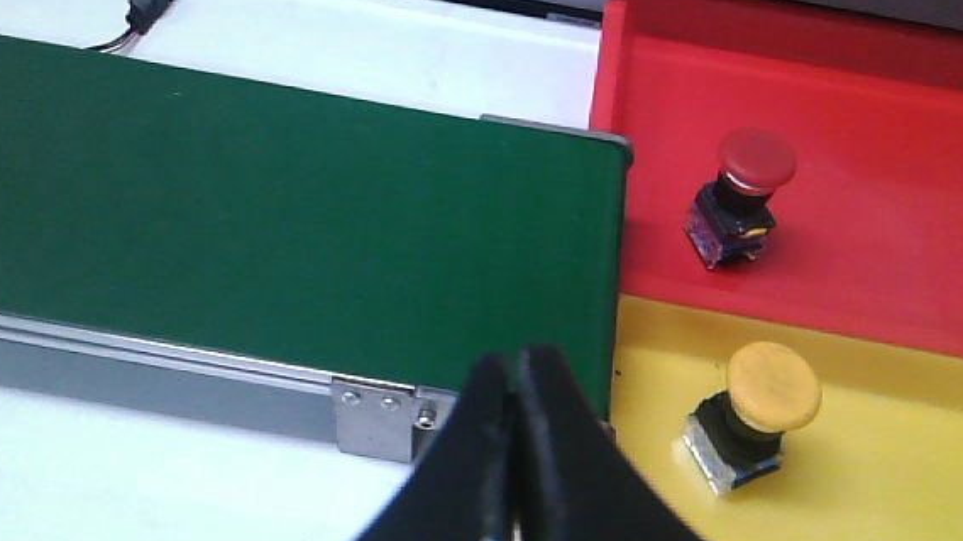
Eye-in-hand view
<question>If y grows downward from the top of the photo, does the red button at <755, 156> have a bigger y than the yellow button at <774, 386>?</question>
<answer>no</answer>
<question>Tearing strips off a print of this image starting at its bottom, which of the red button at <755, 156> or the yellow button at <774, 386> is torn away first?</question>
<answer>the yellow button</answer>
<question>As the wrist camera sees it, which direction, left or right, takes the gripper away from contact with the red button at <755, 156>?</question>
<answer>left</answer>
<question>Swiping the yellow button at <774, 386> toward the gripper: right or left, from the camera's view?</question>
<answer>left</answer>
